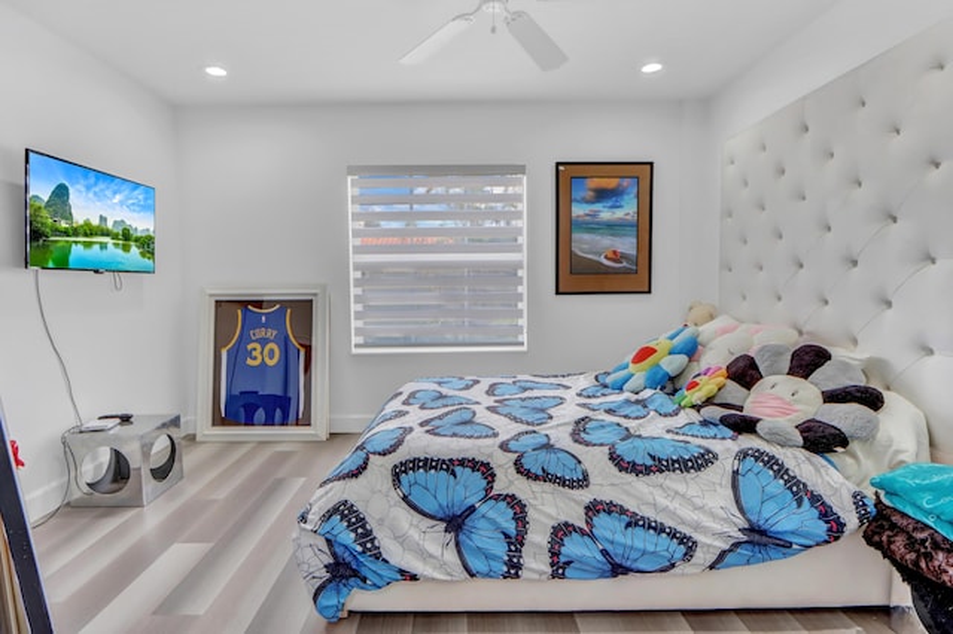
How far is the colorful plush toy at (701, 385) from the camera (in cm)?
224.2
